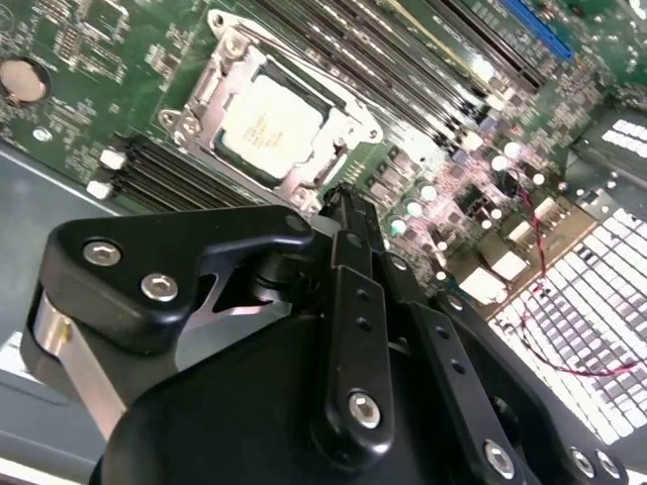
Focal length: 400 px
farther item, the spot at pixel [359, 266] vs the cpu at [267, 127] ... cpu at [267, 127]
real distance the cpu at [267, 127] to the spot at pixel [23, 43] (cm) ... 12
proximity winner the spot at pixel [23, 43] vs the spot at pixel [544, 153] ... spot at pixel [23, 43]
the spot at pixel [303, 157] vs the spot at pixel [147, 250] nearer camera ... spot at pixel [147, 250]
sensor-to-spot at pixel [358, 25] distance (cm) ... 19
the spot at pixel [239, 84] camera range (cm) ... 20
